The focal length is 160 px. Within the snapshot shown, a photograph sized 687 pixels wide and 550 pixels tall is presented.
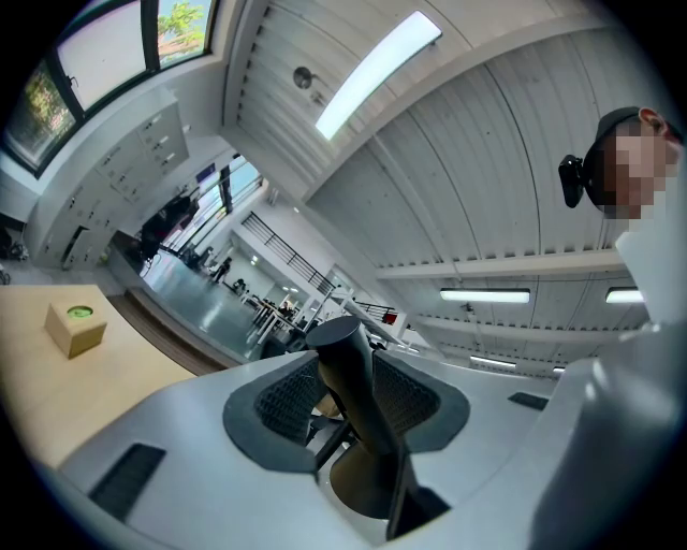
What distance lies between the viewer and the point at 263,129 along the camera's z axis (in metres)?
1.639

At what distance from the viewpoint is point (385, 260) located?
2719 mm

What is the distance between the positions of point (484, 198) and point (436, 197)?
17.94 inches

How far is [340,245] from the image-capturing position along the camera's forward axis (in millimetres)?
2739

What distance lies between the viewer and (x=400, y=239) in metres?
2.129

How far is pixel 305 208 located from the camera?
93.75 inches

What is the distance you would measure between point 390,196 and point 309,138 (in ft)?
3.759

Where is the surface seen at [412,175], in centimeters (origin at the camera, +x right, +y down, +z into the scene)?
(65.3, -93.2, 135.4)

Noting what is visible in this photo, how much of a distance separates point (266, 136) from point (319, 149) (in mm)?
928

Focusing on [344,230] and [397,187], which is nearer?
[397,187]

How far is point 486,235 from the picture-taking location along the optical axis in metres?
1.356

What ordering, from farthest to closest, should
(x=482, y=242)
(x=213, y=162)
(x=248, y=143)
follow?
(x=213, y=162)
(x=248, y=143)
(x=482, y=242)

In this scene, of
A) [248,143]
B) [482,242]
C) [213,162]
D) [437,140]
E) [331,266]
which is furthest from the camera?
[331,266]

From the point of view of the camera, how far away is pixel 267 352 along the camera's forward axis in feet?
2.854

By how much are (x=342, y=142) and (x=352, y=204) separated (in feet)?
2.663

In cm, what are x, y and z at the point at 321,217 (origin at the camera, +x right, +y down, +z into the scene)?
(-37.3, -89.6, 253.6)

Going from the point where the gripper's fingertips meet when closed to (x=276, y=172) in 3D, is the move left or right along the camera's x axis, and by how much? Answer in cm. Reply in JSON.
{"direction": "left", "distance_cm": 101.3}

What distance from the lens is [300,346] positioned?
2.693 feet

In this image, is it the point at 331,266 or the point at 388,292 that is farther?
the point at 331,266

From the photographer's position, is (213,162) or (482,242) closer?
(482,242)

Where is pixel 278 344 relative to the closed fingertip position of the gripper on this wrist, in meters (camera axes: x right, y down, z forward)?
(-0.389, 0.361, 0.746)

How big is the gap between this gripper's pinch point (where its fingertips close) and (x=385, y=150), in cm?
147.2

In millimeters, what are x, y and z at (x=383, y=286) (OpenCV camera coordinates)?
(790, 273, 3208)

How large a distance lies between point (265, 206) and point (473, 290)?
5361mm

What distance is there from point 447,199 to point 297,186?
1.972 metres

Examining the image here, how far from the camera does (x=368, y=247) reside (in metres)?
2.685

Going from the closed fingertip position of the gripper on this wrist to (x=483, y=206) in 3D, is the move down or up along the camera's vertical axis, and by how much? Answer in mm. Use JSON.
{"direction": "up", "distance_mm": 666}
